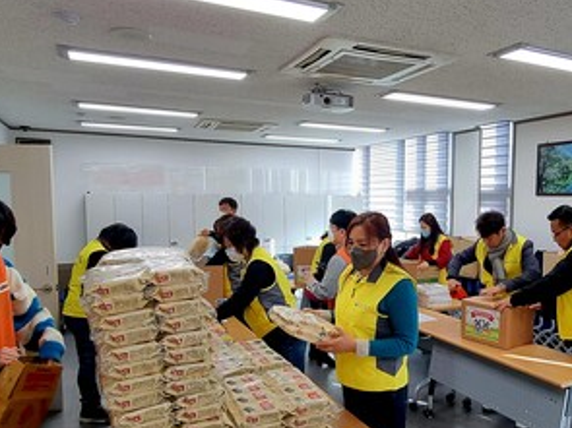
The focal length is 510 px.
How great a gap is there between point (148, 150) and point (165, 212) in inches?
43.8

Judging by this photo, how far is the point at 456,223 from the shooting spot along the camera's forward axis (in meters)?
7.32

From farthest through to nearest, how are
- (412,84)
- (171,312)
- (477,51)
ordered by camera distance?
(412,84) → (477,51) → (171,312)

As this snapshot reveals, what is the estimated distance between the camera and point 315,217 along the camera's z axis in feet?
30.6

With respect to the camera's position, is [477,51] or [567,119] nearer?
[477,51]

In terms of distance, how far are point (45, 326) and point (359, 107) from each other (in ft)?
12.8

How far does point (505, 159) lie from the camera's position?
639 centimetres

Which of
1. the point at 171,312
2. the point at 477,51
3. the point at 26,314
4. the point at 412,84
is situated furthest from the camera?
the point at 412,84

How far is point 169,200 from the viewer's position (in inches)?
332

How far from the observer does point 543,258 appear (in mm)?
5078

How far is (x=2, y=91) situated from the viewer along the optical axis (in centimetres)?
543

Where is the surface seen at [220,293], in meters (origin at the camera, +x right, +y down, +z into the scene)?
(-0.59, 0.77, 5.11)

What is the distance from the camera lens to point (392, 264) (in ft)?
7.16

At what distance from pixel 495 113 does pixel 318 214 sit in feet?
14.1

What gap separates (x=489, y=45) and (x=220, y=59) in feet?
6.15

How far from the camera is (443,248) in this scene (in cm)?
598

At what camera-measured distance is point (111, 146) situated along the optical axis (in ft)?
28.5

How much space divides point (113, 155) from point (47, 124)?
1.05 m

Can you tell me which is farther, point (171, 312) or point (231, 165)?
point (231, 165)

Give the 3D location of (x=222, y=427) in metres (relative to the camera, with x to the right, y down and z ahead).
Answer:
(-0.16, 0.55, 1.36)

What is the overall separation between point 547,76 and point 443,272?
2.73 metres

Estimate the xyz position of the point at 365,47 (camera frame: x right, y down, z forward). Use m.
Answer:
(0.52, -1.05, 3.25)

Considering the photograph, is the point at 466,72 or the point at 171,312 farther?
the point at 466,72
